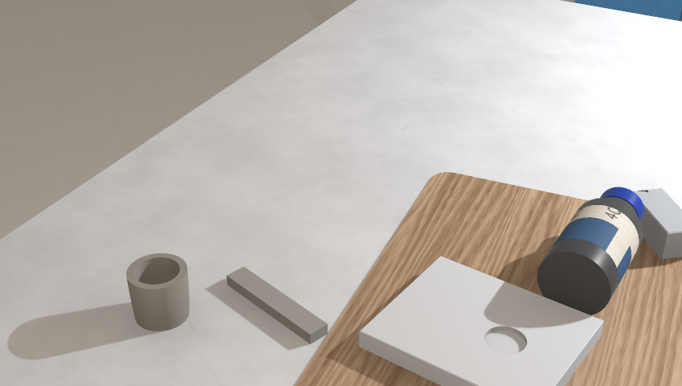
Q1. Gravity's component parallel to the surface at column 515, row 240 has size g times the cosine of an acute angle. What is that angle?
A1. ~90°.

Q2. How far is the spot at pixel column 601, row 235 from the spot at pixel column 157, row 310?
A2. ~0.266 m.

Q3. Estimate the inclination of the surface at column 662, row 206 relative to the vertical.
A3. ~90°.

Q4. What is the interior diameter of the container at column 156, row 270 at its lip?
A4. ~0.027 m.

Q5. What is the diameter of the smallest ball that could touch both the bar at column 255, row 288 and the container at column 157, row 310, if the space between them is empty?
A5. ~0.029 m.

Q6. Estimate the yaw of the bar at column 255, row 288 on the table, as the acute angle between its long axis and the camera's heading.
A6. ~44°.

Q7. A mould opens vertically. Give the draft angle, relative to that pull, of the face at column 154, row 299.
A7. ~2°.

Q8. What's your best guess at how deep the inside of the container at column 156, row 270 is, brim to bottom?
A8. ~0.030 m.

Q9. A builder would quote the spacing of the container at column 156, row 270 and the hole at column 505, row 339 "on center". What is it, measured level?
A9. ~0.205 m.

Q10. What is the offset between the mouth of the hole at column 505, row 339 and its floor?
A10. ~0.003 m.

